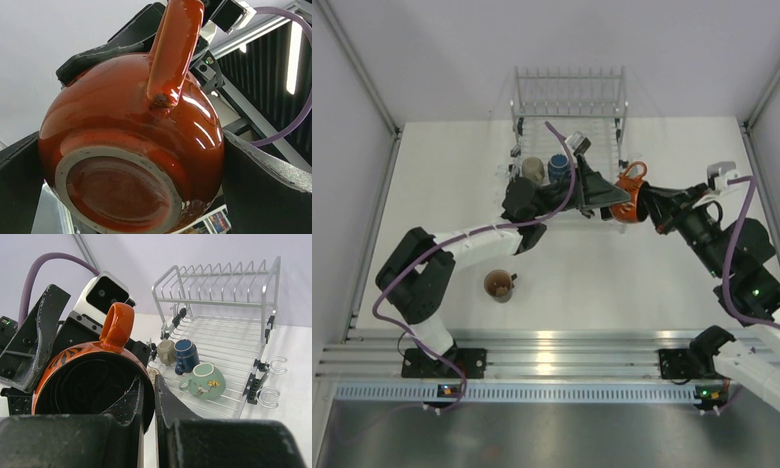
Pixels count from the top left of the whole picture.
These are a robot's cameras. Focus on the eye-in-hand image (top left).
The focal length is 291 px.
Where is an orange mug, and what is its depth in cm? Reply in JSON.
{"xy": [125, 107], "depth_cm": 10.3}
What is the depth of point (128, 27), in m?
0.20
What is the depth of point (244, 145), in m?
0.12
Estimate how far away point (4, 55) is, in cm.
62.9
